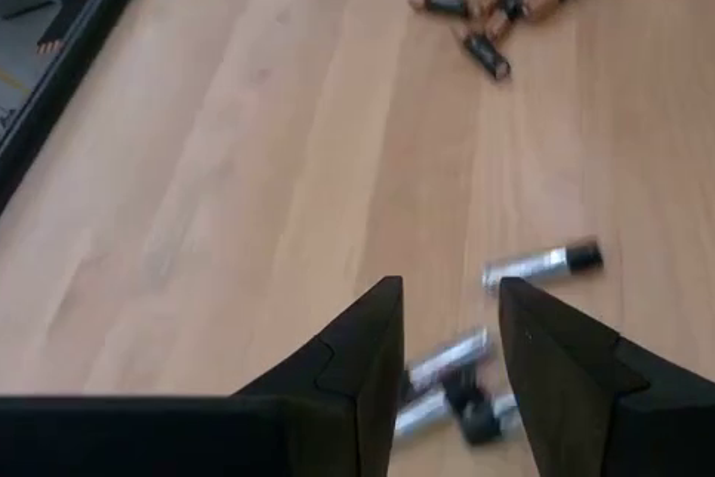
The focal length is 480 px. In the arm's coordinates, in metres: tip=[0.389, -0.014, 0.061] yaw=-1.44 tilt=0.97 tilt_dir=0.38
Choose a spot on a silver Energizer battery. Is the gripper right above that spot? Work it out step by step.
Silver Energizer battery: at (563, 261)
Spot straight below the gripper: (516, 374)
Gap right in the image ≈ 0.023 m
Gap up in the image ≈ 0.035 m
Image right, in the arm's axes = (cos(yaw), sin(yaw)) = (cos(-1.44), sin(-1.44)) = (0.130, -0.991)
Image up, in the arm's axes = (-sin(yaw), cos(yaw)) = (0.991, 0.130)
Move = gap right × image right + gap up × image up = 0.023 × (0.130, -0.991) + 0.035 × (0.991, 0.130) = (0.038, -0.018) m
New position = tip + move = (0.389, -0.014) + (0.038, -0.018) = (0.427, -0.032) m
Length of the move = √(0.038² + (-0.018)²) = 0.042 m
Lined up (within 0.02 m)? 0.042 ≥ 0.02, so no
